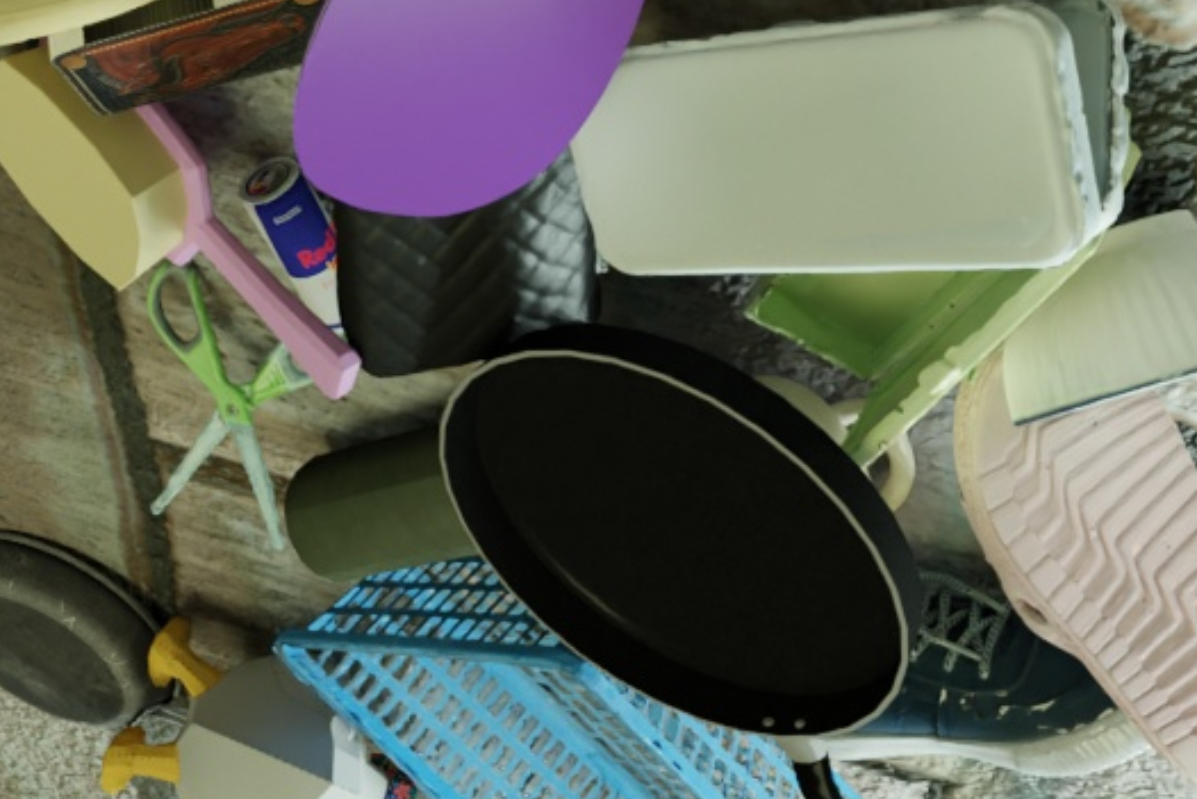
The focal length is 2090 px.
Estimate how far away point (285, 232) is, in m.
1.00
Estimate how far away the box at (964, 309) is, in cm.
82.5
